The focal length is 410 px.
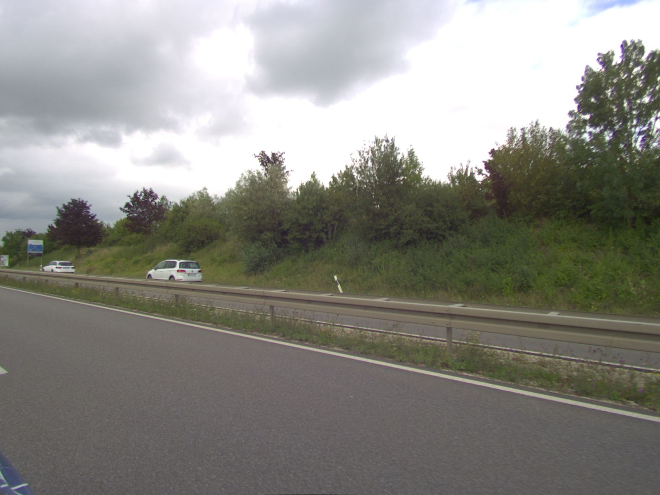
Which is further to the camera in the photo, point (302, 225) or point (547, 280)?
point (302, 225)

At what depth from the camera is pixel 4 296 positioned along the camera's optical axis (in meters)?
15.7

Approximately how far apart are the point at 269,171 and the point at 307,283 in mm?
11014

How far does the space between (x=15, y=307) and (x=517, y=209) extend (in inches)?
978

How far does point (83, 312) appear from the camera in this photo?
10.8 meters

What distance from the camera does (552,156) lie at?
875 inches

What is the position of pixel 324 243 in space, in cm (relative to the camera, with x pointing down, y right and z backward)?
(-28, -40, -3068)

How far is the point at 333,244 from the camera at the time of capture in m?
29.7

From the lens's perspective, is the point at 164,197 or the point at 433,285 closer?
the point at 433,285

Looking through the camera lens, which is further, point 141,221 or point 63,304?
point 141,221

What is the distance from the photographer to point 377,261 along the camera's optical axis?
24.9 metres

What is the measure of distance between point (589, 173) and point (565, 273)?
197 inches

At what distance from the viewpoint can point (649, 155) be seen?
1697 cm

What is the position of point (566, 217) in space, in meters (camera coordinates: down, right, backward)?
(-1.53, 12.28, -21.95)

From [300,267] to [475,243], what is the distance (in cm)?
1143

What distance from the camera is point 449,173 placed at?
37237mm

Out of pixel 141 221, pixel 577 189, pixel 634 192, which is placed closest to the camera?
pixel 634 192

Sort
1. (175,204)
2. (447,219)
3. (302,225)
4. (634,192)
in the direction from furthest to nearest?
1. (175,204)
2. (302,225)
3. (447,219)
4. (634,192)

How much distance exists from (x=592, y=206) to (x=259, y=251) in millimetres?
20755

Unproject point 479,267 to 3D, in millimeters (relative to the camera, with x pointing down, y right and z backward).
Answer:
(957, 7444, -20856)

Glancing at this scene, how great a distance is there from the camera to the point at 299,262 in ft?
95.6

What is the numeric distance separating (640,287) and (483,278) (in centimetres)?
584

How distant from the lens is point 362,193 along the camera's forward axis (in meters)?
28.8
